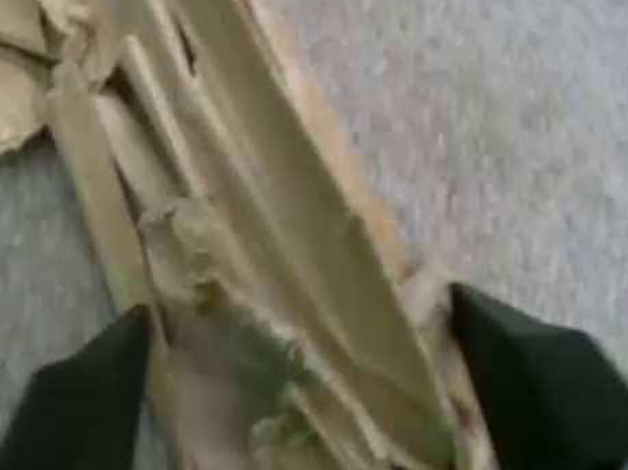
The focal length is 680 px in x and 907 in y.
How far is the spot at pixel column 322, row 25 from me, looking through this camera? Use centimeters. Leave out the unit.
19.5

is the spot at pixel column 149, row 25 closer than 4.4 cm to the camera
No

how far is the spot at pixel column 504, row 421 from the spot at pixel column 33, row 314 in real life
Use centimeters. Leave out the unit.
9.2

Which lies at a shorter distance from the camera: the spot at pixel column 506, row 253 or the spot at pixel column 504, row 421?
spot at pixel column 504, row 421

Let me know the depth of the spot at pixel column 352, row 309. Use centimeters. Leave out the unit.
9.7

